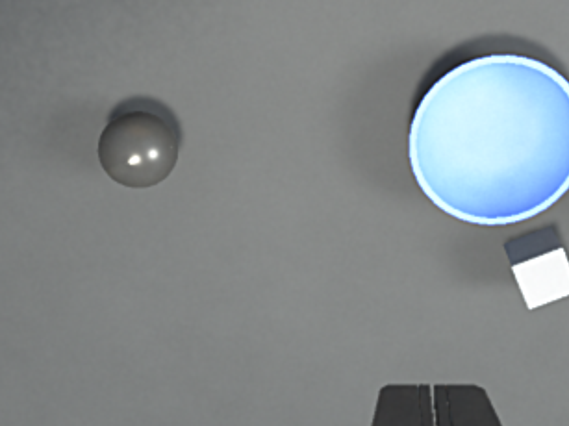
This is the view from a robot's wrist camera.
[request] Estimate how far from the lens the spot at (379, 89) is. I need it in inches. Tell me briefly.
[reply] The spot at (379, 89) is at a depth of 14.5 inches.
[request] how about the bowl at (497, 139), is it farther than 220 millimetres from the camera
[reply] Yes
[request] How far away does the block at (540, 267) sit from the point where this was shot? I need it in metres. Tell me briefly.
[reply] In camera coordinates, the block at (540, 267) has a depth of 0.370 metres.
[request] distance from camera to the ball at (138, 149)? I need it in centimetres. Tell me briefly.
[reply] The ball at (138, 149) has a depth from the camera of 35.5 centimetres.
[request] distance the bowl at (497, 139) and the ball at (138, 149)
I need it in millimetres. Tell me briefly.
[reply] The straight-line distance between the bowl at (497, 139) and the ball at (138, 149) is 176 millimetres.
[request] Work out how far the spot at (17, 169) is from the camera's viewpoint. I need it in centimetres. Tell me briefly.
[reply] Relative to the camera, the spot at (17, 169) sits at a depth of 40.4 centimetres.
